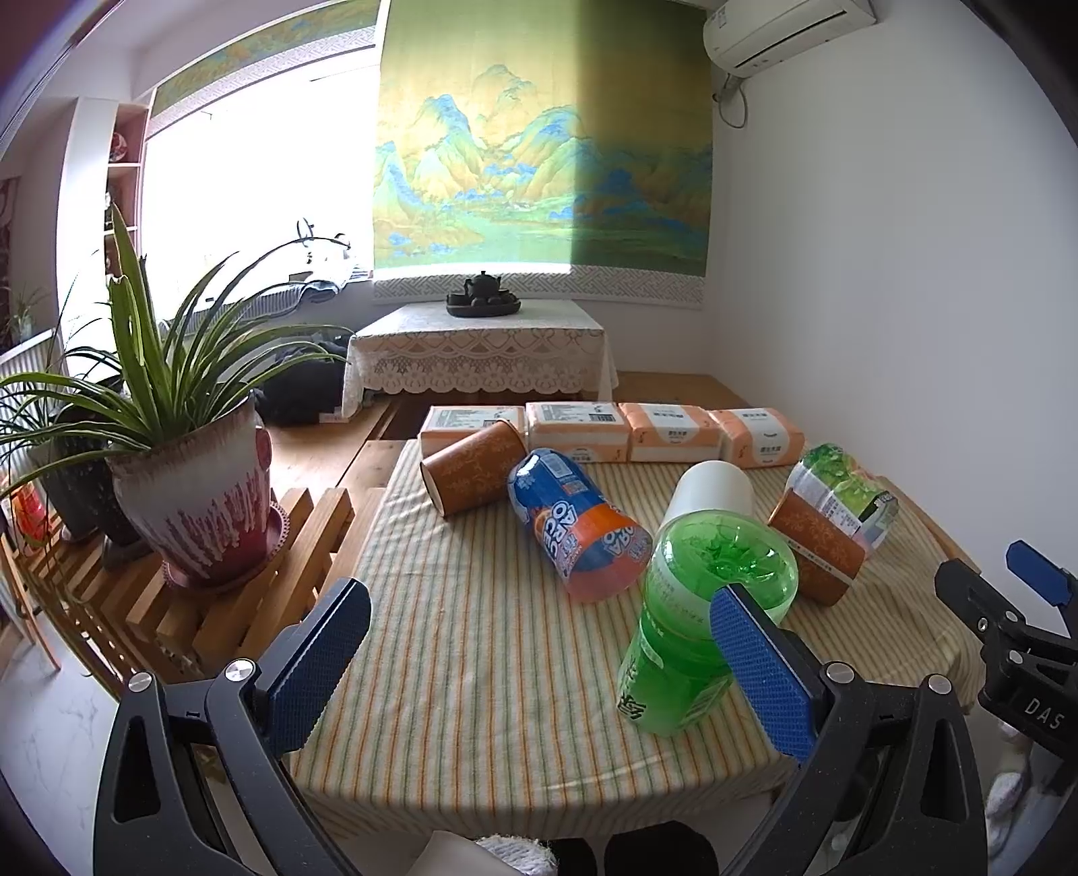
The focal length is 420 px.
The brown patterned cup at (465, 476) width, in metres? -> 0.061 metres
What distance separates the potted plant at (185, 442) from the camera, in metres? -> 0.210 metres
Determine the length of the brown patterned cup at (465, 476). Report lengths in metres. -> 0.092 metres
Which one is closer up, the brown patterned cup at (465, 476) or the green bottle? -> the green bottle
